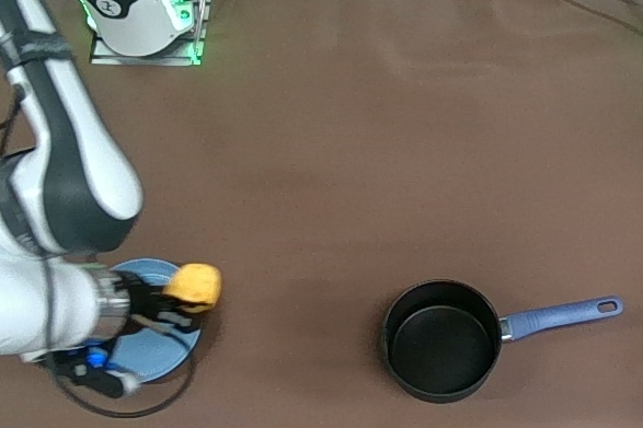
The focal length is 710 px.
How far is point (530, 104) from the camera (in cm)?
122.8
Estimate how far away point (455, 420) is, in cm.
105.2
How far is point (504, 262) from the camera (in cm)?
113.3
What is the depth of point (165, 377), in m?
1.06
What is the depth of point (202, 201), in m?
1.17
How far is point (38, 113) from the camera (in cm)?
59.6
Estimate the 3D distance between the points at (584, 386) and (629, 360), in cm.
8.2
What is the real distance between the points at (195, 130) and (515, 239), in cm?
57.0
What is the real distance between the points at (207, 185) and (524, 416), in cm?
63.2
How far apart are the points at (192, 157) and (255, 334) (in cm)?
33.3
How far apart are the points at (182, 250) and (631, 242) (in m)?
0.72
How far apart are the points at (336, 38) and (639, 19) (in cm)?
54.3
